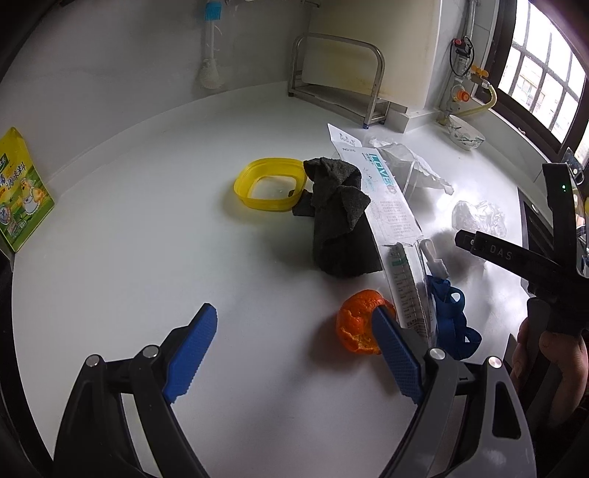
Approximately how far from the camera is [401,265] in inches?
5.96

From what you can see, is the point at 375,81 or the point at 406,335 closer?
the point at 406,335

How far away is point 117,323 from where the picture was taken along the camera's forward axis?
5.44 inches

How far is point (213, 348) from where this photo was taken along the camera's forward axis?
0.143m

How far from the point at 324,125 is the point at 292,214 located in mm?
237

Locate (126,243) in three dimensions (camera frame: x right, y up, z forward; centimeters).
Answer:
(-17.1, 0.2, 18.4)

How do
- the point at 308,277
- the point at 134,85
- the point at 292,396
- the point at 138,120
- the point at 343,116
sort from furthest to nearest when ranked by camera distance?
the point at 343,116 → the point at 138,120 → the point at 134,85 → the point at 308,277 → the point at 292,396

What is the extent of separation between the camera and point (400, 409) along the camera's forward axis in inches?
4.84

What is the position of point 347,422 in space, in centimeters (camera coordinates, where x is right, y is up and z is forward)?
(3.7, -12.2, 11.8)

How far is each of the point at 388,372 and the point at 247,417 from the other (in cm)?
10.7

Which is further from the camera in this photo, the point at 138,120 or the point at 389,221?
the point at 138,120

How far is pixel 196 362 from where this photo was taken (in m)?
0.080

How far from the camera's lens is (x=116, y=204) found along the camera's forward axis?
0.213 m

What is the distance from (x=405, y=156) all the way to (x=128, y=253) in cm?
33.2

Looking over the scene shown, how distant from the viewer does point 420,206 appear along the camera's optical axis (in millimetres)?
255

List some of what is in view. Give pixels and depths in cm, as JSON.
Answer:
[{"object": "dark cloth", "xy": [340, 220], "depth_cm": 16.3}, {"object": "orange peel", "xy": [355, 325], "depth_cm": 13.3}, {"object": "toothbrush pack", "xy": [394, 228], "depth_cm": 16.5}, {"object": "blue strap", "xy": [450, 312], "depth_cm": 13.4}, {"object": "yellow lid", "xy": [270, 189], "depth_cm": 24.3}]

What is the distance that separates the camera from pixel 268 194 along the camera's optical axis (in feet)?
0.779
